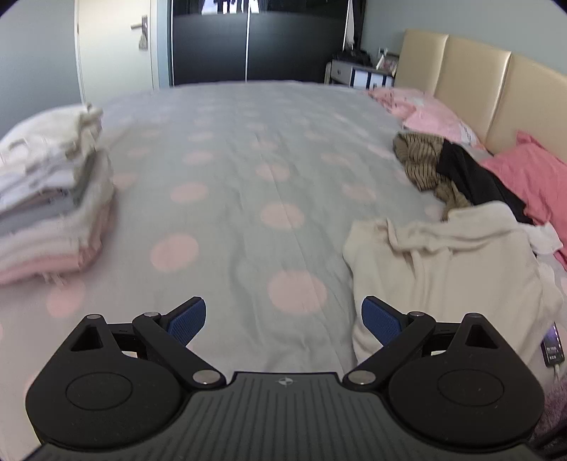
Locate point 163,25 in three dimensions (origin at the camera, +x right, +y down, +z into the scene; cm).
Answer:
(-107.9, -185.7, 156.6)

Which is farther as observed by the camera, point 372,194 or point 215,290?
point 372,194

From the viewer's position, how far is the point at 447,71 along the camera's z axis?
41.45 inches

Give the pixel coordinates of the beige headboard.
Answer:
[496,89]

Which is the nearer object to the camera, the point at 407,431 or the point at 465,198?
the point at 407,431

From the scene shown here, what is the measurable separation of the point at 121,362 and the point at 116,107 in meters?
1.424

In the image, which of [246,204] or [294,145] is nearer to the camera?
[246,204]

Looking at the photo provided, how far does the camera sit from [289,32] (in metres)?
1.878

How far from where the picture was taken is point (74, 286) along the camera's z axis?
28.4 centimetres

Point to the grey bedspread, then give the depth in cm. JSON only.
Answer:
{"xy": [248, 177], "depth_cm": 51.8}

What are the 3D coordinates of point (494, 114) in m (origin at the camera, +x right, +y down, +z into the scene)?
(0.967, -0.567, 0.834)

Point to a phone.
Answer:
(553, 346)

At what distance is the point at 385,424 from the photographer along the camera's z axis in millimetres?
43

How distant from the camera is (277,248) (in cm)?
37.6

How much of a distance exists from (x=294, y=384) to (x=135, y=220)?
429mm

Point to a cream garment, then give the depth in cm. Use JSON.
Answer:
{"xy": [450, 270], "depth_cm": 37.0}

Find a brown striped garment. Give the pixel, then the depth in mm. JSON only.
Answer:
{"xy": [425, 163], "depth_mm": 576}

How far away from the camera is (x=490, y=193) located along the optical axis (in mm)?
449

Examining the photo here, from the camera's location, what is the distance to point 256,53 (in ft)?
6.504

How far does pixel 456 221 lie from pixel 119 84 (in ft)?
9.097

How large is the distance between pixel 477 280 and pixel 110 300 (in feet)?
1.822

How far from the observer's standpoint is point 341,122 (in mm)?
868
